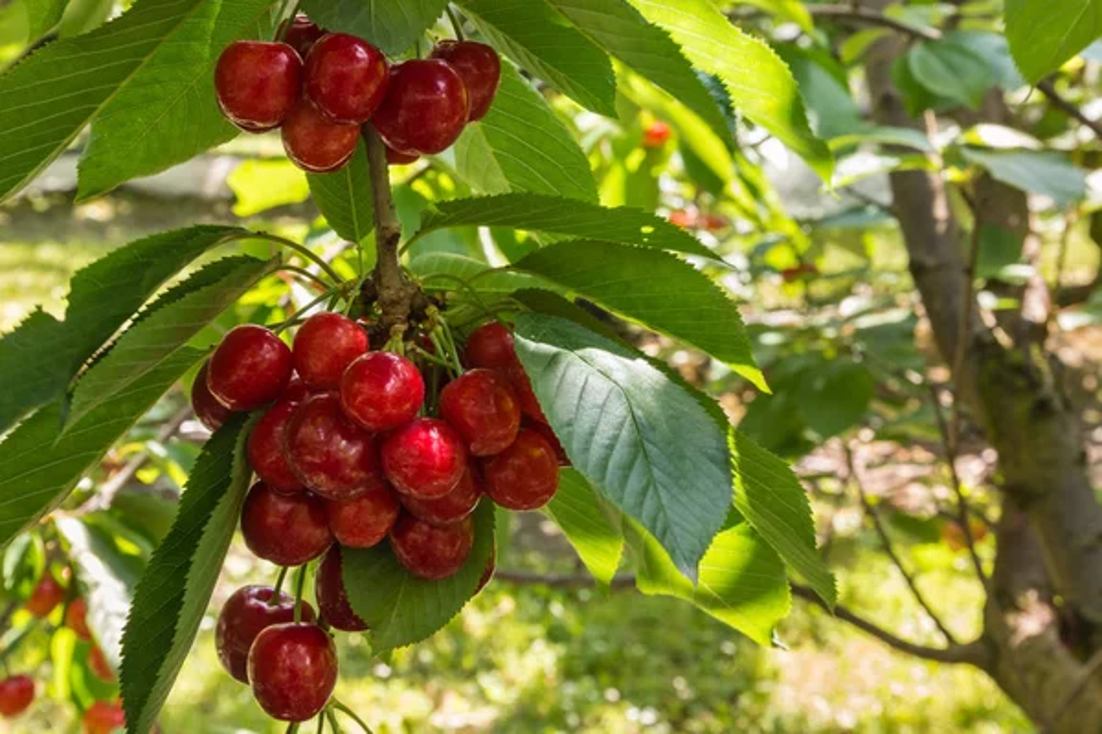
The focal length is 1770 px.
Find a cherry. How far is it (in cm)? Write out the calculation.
Pixel: (331, 450)
Edge pixels: (298, 408), (364, 490)
Size in pixels = sqrt((364 - 298)^2 + (490 - 408)^2) = 105 px
True size ≈ 2.5 cm
Distance = focal length * true size / size in pixels = 1770 * 2.5 / 105 = 42.1 cm
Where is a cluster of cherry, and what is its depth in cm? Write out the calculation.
Pixel: (364, 478)
Edge pixels: (224, 665), (489, 323)
Size in pixels = sqrt((489 - 224)^2 + (665 - 323)^2) = 433 px
True size ≈ 10.5 cm
Distance = focal length * true size / size in pixels = 1770 * 10.5 / 433 = 42.9 cm
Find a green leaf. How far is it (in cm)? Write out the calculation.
Pixel: (564, 221)
Edge pixels: (432, 206), (715, 257)
Size in pixels = sqrt((715 - 432)^2 + (257 - 206)^2) = 288 px
True size ≈ 7.1 cm
Distance = focal length * true size / size in pixels = 1770 * 7.1 / 288 = 43.6 cm
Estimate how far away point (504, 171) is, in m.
0.521
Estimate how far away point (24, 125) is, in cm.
41.8
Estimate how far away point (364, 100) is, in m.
0.417
